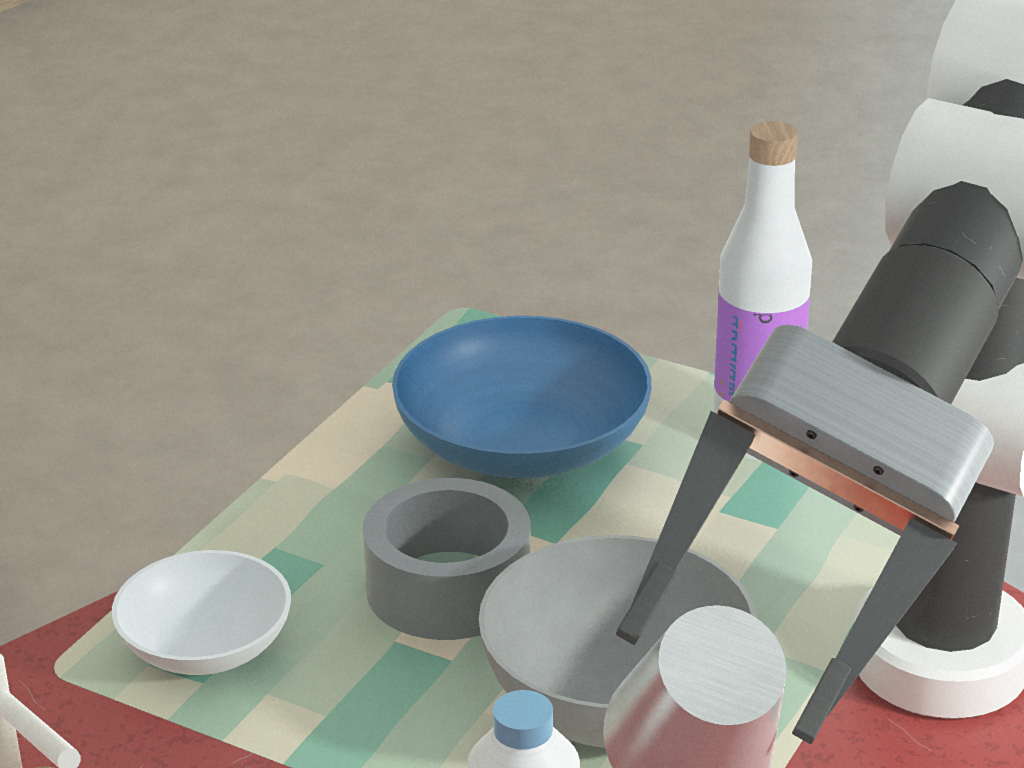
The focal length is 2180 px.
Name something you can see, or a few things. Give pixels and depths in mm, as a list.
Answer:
- bowl [202,611]: 1339 mm

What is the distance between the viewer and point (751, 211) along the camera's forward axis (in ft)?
4.604

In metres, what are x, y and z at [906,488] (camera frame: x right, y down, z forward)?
(0.178, 0.047, 0.986)

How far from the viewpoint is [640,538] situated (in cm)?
129.9

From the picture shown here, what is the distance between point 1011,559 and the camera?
245.9 cm

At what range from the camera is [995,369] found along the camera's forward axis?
45.60 inches

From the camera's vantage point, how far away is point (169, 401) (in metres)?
2.755

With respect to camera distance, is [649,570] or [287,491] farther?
[287,491]

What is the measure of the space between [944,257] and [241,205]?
2.262m

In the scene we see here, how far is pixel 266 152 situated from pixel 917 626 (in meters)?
2.244

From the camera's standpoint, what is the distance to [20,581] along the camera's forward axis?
8.007ft

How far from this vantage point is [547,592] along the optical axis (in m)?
1.298

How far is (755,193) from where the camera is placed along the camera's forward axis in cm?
139.5

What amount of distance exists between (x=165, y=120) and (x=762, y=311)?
86.13 inches

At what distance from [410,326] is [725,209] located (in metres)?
0.554

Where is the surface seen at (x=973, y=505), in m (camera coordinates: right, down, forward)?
(0.253, 0.067, 1.197)

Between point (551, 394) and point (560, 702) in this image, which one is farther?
point (551, 394)

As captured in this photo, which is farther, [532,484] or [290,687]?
[532,484]
